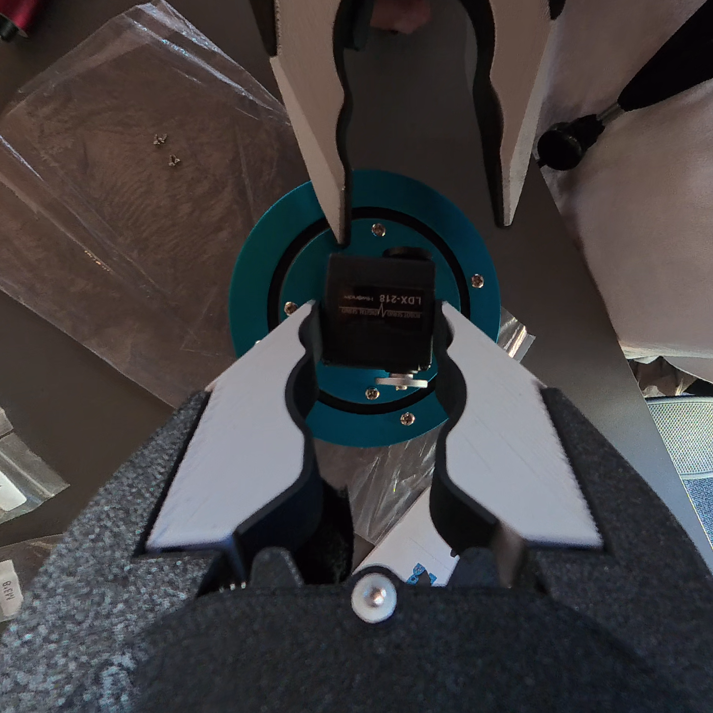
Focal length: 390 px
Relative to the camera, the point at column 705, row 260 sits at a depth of 7.6 in.
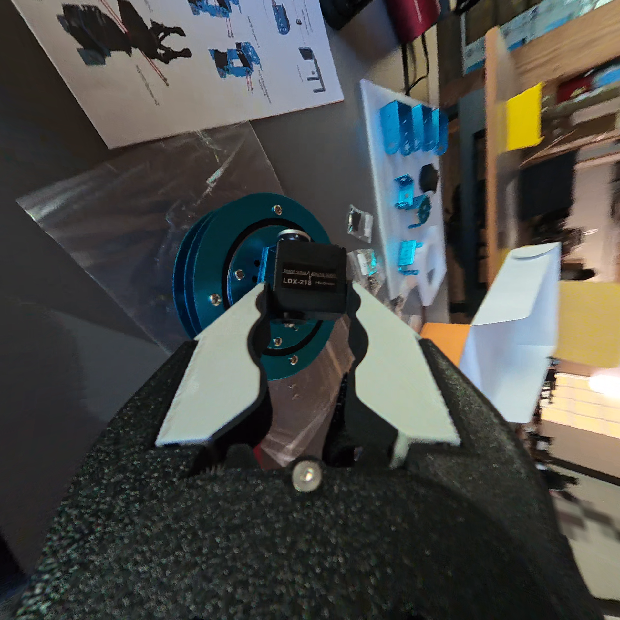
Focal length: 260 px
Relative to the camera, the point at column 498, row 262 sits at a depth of 44.3 in.
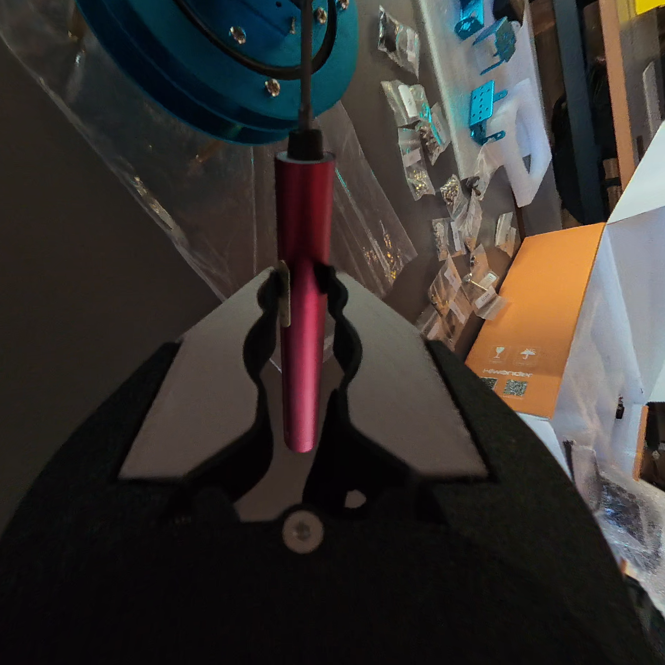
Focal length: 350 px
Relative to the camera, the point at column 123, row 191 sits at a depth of 6.3 in.
